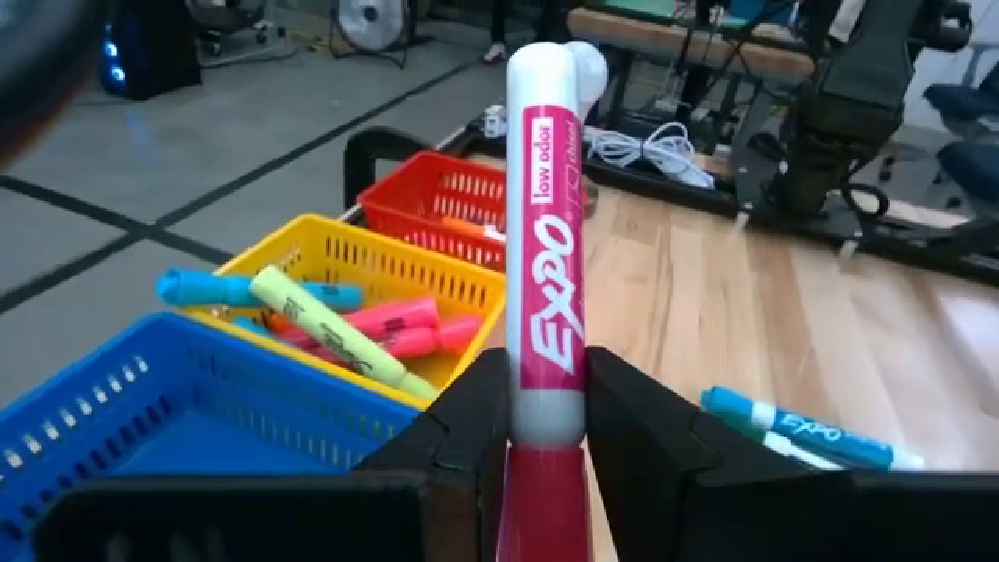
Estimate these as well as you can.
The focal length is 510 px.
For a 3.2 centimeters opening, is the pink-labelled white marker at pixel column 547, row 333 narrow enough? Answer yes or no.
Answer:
Yes
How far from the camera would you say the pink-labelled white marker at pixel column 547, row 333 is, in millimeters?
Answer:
Roughly 99 millimeters
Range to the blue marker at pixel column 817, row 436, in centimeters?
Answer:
Roughly 29.1 centimeters
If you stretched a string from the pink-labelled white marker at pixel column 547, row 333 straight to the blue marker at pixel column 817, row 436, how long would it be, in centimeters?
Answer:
Roughly 27.1 centimeters
